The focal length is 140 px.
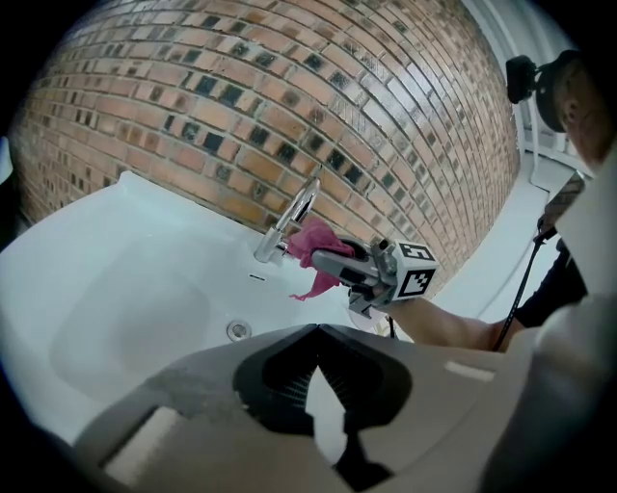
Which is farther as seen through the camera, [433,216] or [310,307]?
[433,216]

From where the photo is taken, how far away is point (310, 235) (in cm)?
21.6

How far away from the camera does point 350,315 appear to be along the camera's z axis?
44.7cm

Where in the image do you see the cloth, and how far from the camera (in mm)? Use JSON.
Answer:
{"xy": [310, 236], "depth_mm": 216}

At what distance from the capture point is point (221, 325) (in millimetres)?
246

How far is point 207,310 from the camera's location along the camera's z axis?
0.249 meters

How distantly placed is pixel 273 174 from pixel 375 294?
355mm

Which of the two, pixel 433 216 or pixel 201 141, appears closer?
pixel 201 141

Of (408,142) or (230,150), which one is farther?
(408,142)

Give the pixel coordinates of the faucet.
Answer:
[290,214]

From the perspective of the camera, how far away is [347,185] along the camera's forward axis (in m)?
0.386

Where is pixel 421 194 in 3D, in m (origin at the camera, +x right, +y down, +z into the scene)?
(0.392, -0.197, 0.427)

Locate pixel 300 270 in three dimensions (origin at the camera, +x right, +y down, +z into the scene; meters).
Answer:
(-0.035, 0.066, 0.452)

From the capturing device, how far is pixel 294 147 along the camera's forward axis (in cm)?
31.9

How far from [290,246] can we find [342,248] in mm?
85

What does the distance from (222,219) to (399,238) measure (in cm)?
61.0

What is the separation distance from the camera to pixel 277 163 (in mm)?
331

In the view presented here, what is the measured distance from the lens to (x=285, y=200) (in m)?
0.389

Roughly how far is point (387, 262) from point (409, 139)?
413 millimetres
